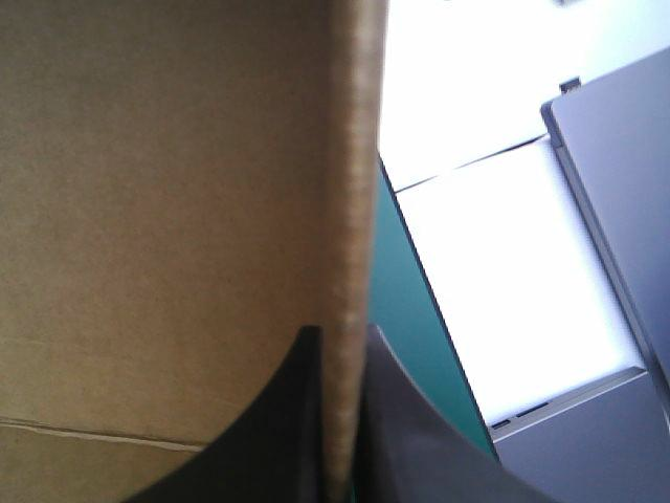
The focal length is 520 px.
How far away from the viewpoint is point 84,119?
0.573ft

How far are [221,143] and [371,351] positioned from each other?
0.316 ft

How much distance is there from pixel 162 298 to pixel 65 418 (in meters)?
0.071

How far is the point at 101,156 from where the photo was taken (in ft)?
0.580

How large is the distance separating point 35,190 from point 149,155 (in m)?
0.044

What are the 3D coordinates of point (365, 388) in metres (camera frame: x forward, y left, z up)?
(0.090, -0.006, -0.028)

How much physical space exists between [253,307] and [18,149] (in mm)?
97

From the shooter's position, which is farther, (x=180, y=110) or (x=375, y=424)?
(x=180, y=110)

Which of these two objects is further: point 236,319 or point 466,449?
point 236,319

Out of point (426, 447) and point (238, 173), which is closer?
point (426, 447)

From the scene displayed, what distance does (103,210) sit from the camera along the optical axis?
18.2 centimetres

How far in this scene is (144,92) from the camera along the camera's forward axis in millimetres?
170

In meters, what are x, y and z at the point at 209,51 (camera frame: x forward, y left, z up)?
(0.164, 0.039, 0.055)

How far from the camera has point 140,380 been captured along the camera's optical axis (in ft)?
0.652

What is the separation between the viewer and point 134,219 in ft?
0.594

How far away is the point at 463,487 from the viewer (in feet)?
0.204

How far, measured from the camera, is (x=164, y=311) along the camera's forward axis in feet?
0.619
